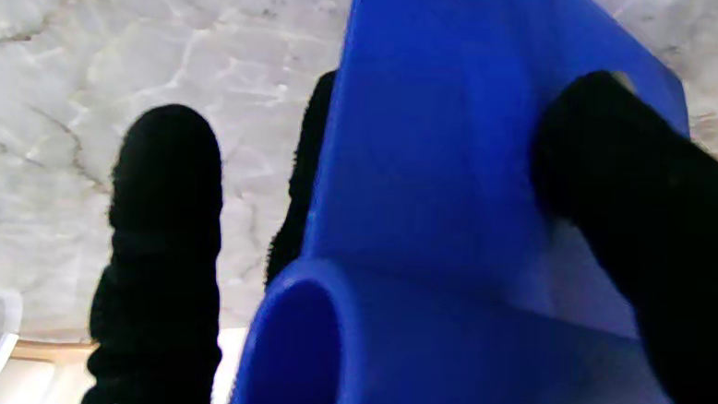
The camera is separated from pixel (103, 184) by 20.9 centimetres.
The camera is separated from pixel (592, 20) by 11.0 centimetres.
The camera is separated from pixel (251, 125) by 16.9 centimetres.
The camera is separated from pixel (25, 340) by 47.5 centimetres.
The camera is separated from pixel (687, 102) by 14.8 centimetres.
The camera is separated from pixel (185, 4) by 12.2 centimetres.
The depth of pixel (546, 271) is 8.2 centimetres.
